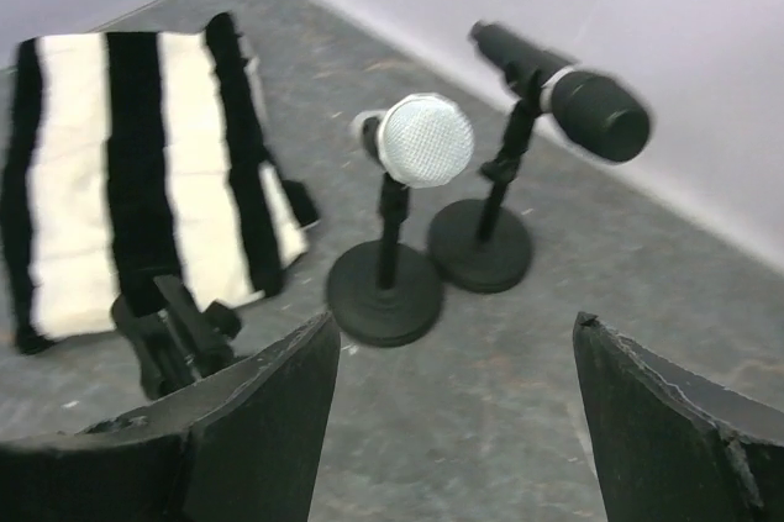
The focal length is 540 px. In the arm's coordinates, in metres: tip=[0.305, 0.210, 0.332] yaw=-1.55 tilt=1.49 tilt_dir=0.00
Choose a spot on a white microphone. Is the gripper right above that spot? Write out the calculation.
White microphone: pixel (419, 136)
Spot straight below the gripper: (396, 517)
Offset right in the image ≈ -0.011 m (measured parallel to the ground, though from here the point appears right of the landing spot)
Offset up in the image ≈ 0.136 m
Image right, in the arm's axes = (cos(yaw), sin(yaw)) = (cos(-1.55), sin(-1.55)) = (0.021, -1.000)
Image up, in the arm's axes = (-sin(yaw), cos(yaw)) = (1.000, 0.021)
Move = offset right × image right + offset up × image up = -0.011 × (0.021, -1.000) + 0.136 × (1.000, 0.021) = (0.136, 0.014) m
New position = tip + move = (0.305, 0.210) + (0.136, 0.014) = (0.441, 0.224) m
Distance to move = √(0.136² + 0.014²) = 0.137 m
Lined up (within 0.02 m)? 0.137 ≥ 0.02, so no
